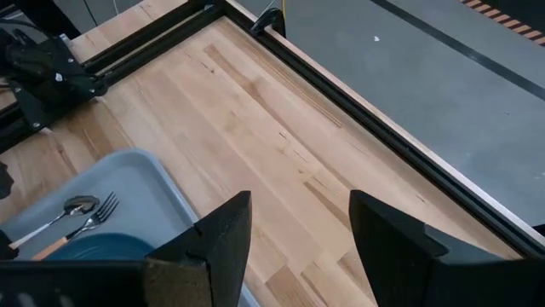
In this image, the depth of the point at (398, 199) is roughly 405 millimetres.
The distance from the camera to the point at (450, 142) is 1369 millimetres.
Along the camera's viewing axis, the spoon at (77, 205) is 432 millimetres out.
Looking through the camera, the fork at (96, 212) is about 427 millimetres away.
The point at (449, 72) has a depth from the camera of 1557 millimetres.
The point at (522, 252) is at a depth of 361 millimetres.
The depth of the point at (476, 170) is 1294 millimetres.
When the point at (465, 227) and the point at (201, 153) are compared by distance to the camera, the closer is the point at (465, 227).
